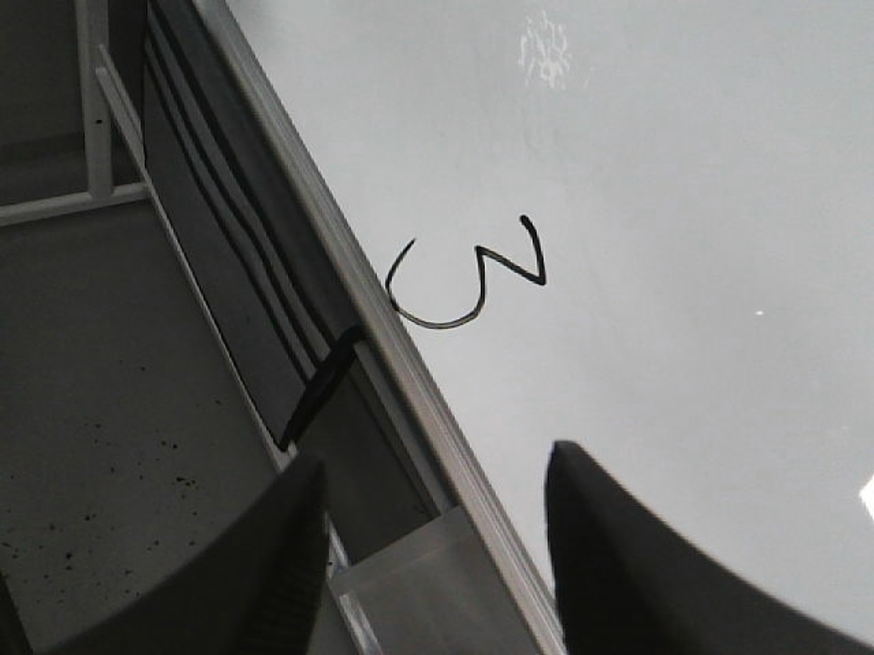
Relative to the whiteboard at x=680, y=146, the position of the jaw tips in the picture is lower.
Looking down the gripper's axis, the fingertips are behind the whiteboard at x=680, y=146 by 22 cm.
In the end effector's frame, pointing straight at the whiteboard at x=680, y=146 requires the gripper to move up.
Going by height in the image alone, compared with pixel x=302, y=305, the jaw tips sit lower.
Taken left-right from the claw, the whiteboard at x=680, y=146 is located 11 cm right.
